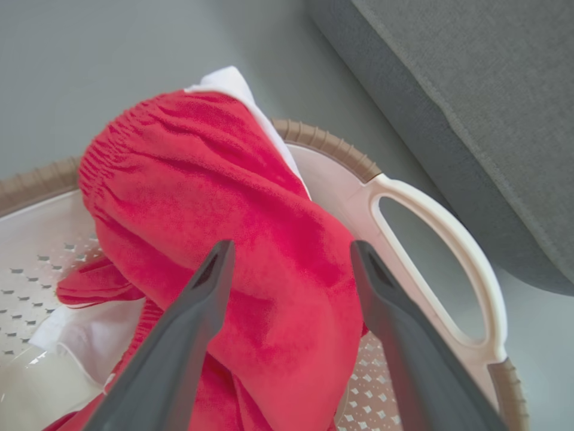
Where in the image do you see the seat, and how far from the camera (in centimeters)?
[514,120], 22.1 centimeters

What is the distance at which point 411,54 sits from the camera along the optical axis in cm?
27.4

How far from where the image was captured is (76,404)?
7.96 inches

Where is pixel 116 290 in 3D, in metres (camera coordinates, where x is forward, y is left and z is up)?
(0.170, 0.100, -0.044)

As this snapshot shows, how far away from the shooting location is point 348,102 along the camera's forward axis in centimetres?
42.1

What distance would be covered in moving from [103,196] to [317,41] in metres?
0.438

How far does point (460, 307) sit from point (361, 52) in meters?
0.330

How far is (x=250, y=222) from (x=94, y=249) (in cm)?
10.7

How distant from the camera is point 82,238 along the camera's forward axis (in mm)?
156

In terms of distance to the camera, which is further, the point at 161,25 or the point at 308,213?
the point at 161,25

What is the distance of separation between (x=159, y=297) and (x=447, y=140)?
0.933 ft

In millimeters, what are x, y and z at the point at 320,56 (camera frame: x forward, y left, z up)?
(439, -50, 238)

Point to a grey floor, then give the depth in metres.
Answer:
[95,48], 0.336 metres

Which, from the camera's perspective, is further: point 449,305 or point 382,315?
point 449,305

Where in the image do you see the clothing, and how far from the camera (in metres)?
(227, 179), 0.119 metres

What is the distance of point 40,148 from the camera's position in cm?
27.8

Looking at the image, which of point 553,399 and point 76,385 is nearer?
point 76,385

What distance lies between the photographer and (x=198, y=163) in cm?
11.5

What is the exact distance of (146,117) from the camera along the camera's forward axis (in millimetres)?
114

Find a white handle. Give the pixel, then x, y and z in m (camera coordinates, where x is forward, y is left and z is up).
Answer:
(454, 239), at (0.135, -0.081, -0.011)

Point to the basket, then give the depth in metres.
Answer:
[329, 142], 0.159 metres

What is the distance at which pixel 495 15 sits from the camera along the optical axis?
0.673 ft
